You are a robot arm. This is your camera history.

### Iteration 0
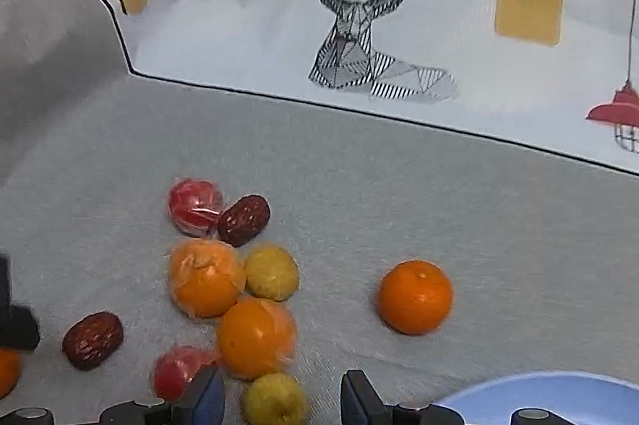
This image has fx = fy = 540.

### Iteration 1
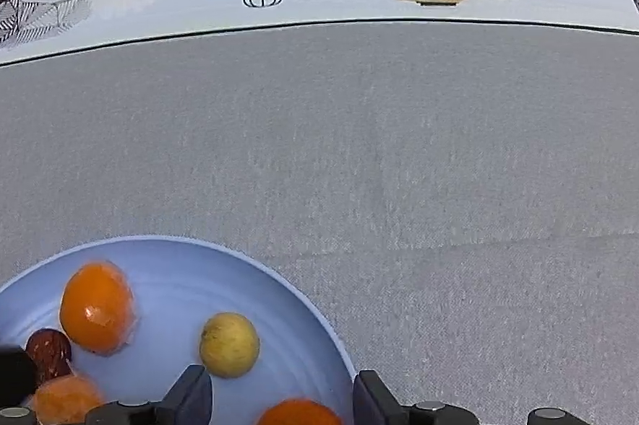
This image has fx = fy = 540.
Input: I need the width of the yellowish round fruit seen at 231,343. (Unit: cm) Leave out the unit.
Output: 2.6
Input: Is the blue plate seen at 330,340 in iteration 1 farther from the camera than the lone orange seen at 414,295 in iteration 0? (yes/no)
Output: no
